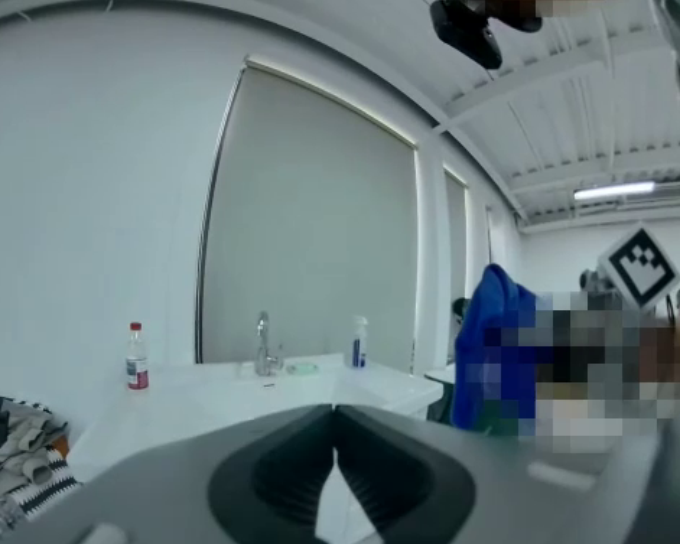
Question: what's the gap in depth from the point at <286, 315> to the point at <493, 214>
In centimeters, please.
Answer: 184.4

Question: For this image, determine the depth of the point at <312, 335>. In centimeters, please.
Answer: 114.1

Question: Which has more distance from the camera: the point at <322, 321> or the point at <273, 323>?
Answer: point at <322, 321>

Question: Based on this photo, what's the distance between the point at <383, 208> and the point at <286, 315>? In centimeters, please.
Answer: 101.7

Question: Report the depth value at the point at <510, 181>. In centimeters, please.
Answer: 263.3

